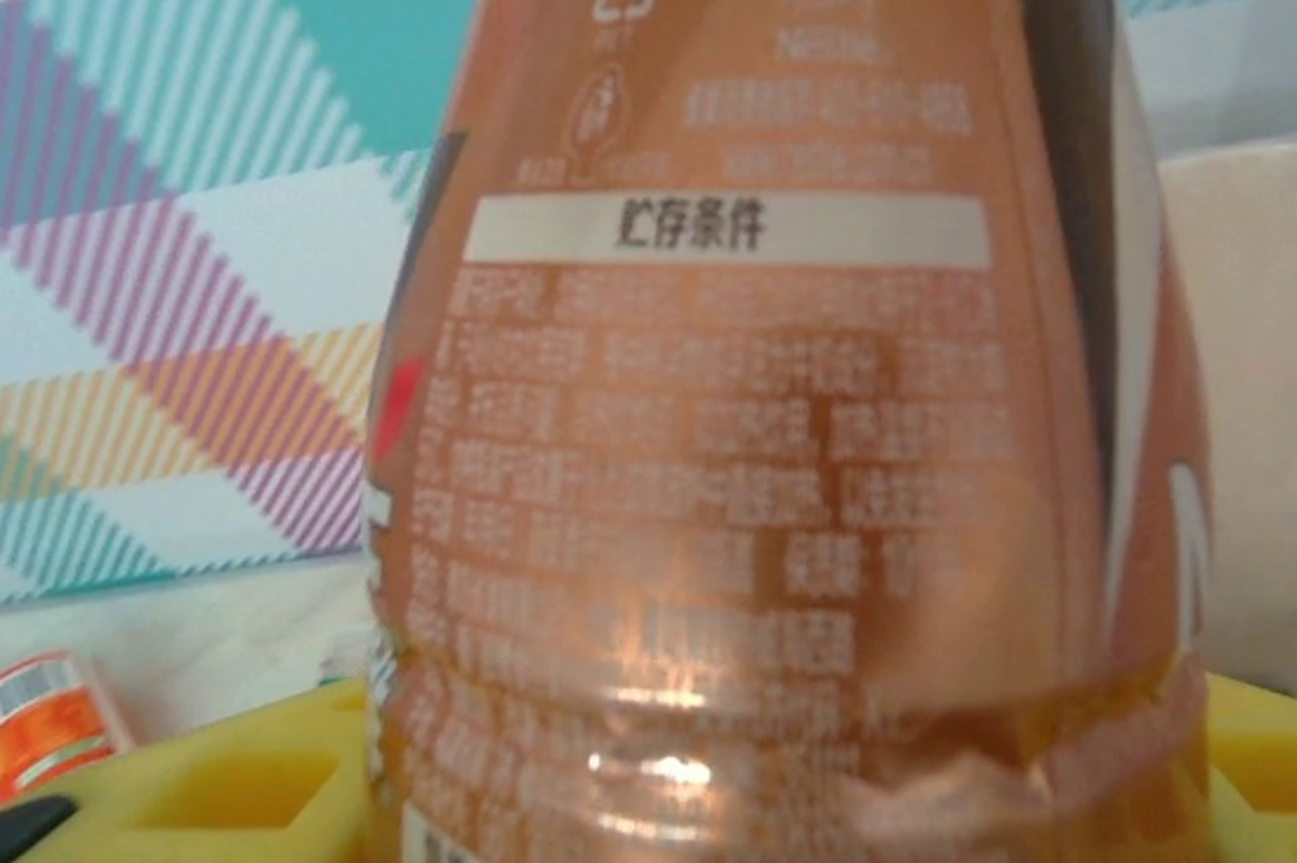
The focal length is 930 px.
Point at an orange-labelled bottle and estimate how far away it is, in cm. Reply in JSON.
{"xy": [788, 498], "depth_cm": 5.0}
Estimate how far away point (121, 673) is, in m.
0.527
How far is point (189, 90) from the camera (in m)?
0.349
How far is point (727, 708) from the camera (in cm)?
4.8
